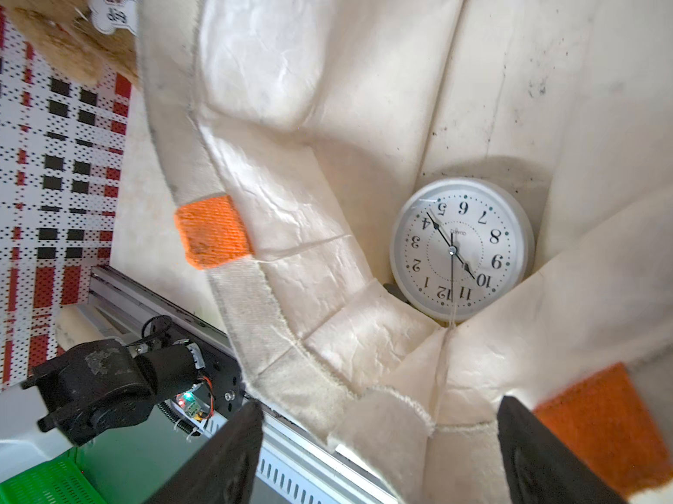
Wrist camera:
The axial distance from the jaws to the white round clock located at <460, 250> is 0.14 m.
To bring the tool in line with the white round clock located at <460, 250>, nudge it right.
